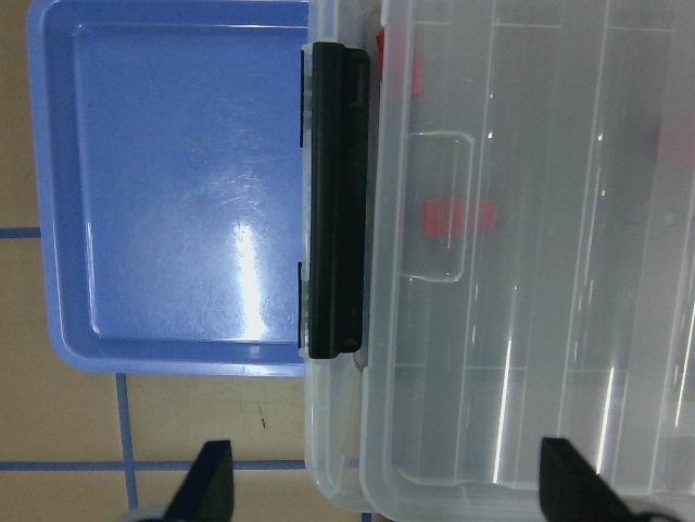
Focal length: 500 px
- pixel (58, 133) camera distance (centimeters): 43.6
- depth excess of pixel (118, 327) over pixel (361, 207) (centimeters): 18.6
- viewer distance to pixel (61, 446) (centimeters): 50.5
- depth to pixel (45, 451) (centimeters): 50.7
